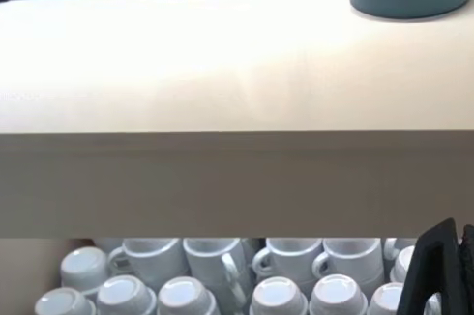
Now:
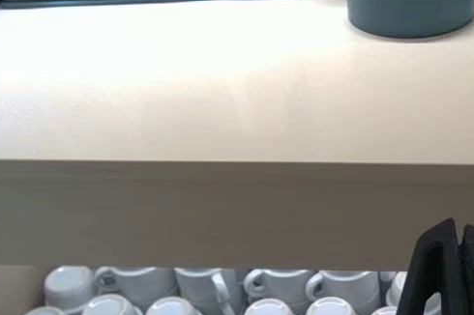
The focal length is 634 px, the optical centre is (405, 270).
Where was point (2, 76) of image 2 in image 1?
[23, 60]
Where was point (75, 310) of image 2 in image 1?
[91, 291]
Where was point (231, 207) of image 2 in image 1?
[243, 175]
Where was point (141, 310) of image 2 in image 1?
[154, 290]
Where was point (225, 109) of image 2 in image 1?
[235, 85]
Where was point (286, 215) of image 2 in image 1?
[294, 183]
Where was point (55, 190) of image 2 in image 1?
[78, 162]
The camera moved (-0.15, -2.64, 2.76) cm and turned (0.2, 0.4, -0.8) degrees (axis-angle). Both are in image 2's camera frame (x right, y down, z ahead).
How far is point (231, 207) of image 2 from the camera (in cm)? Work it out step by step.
Match in image 1: (243, 175)
Lens distortion: small
With the camera's turn undone = (243, 175) rotated by (-0.2, -0.4, 0.8) degrees = (240, 175)
Disparity in y = 175 - 207 = -32 px
Pixels from centre = 175 - 270 = -95 px
Depth = (focal length · move down - pixels from centre · move ahead) / disparity = (634 · (-2.64) - (-95) · 2.76) / (-32) = (-1673.76 - (-262.2)) / (-32) = -1411.56 / (-32) = 44.1 cm
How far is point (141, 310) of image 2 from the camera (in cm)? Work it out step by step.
Match in image 1: (154, 290)
Lens distortion: small
With the camera's turn undone = (154, 290) rotated by (-0.2, -0.4, 0.8) degrees = (149, 289)
Disparity in y = 289 - 310 = -21 px
Pixels from centre = 289 - 270 = 19 px
Depth = (focal length · move down - pixels from centre · move ahead) / disparity = (634 · (-2.64) - 19 · 2.76) / (-21) = (-1673.76 - 52.44) / (-21) = -1726.2 / (-21) = 82.2 cm
